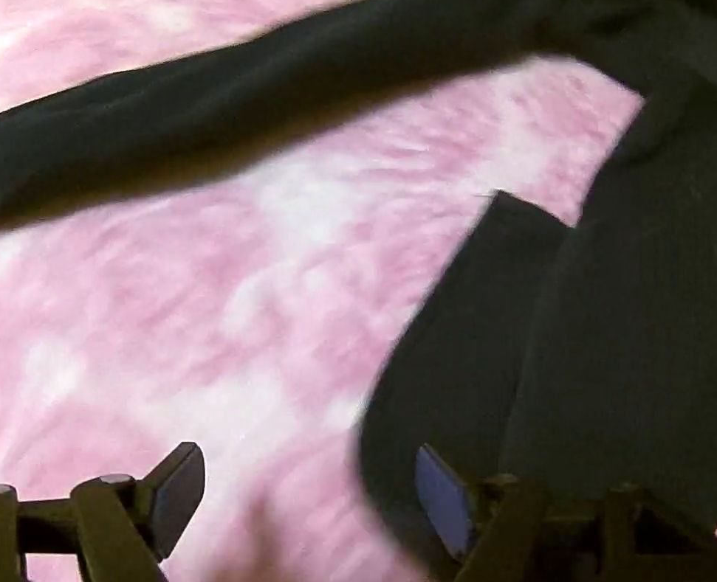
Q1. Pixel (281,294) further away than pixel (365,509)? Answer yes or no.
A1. yes

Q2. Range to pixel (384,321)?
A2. 26.6 cm

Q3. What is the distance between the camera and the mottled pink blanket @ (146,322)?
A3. 25.0 cm

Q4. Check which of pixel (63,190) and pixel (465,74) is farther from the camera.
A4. pixel (465,74)

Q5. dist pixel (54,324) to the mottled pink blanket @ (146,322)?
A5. 5.0 cm

